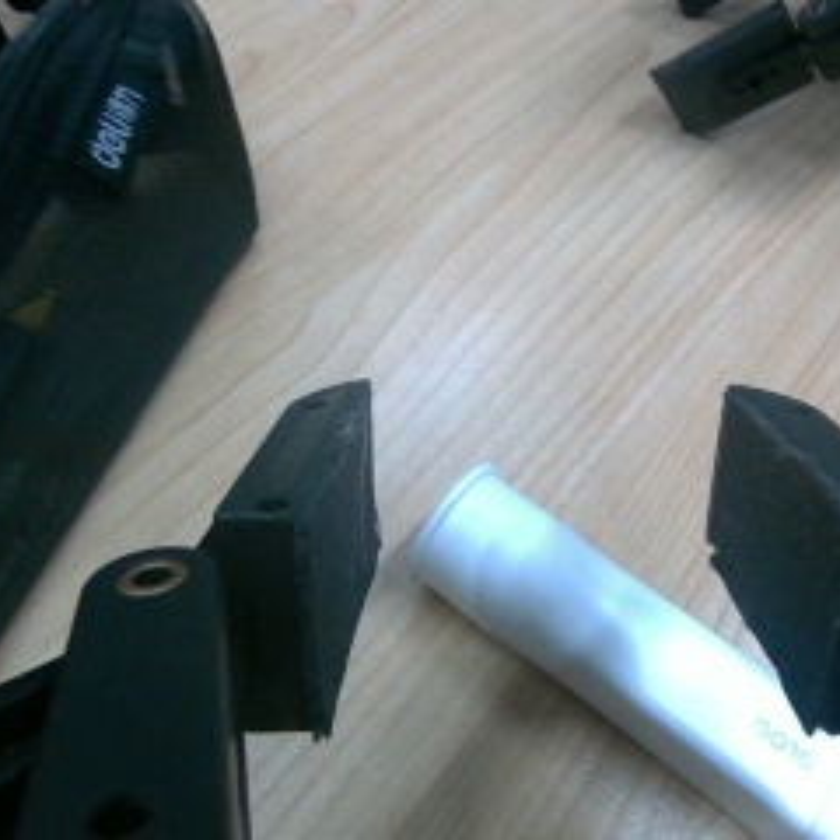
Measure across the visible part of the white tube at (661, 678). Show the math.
Actual size ~ 2.2 cm
Edge pixels: (626, 729), (701, 624)
Size in the image = sqrt((701 - 626)**2 + (729 - 624)**2) = 129 px
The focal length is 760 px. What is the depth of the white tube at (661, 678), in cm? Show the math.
Depth = focal length * actual size / size in the image = 760 * 2.2 / 129 = 13.0 cm
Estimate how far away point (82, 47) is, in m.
0.126
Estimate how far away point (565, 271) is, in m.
0.201
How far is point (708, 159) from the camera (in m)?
0.228
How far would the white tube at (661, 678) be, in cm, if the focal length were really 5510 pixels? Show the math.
Depth = focal length * actual size / size in the image = 5510 * 2.2 / 129 = 94.0 cm
